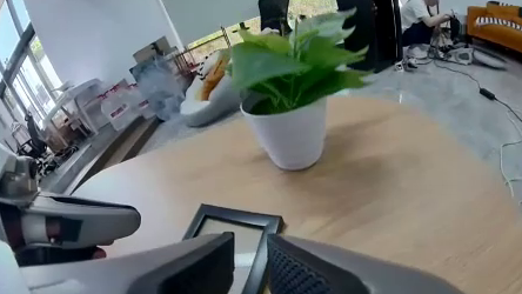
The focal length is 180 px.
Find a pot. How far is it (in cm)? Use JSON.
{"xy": [290, 138], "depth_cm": 19.5}
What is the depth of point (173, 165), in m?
0.357
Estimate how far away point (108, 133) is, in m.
2.021
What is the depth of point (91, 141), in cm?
204.1
